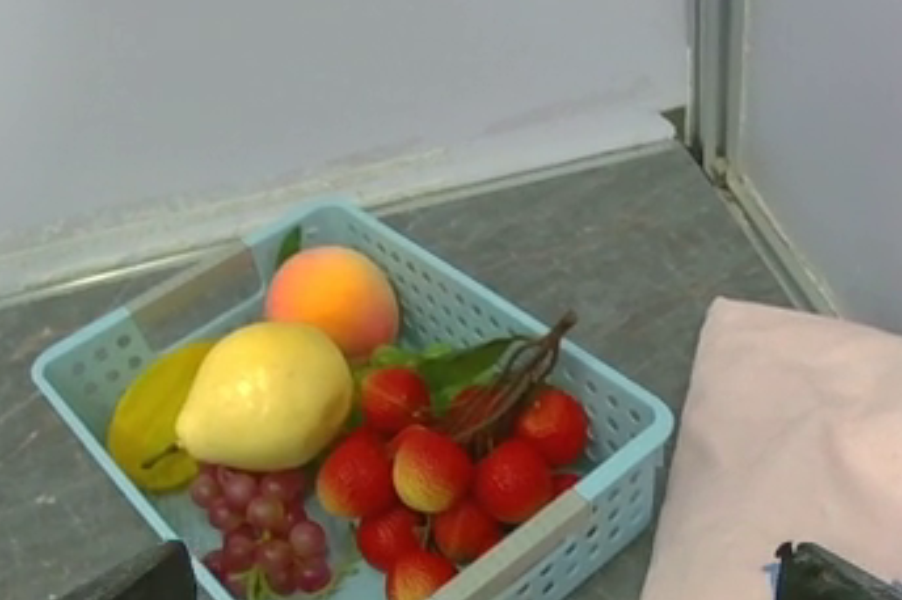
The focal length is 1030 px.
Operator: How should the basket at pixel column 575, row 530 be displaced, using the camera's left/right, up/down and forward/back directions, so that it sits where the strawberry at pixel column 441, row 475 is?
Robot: Left 0.061 m / up 0.025 m / forward 0.005 m.
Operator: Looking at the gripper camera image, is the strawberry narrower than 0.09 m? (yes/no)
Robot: Yes.
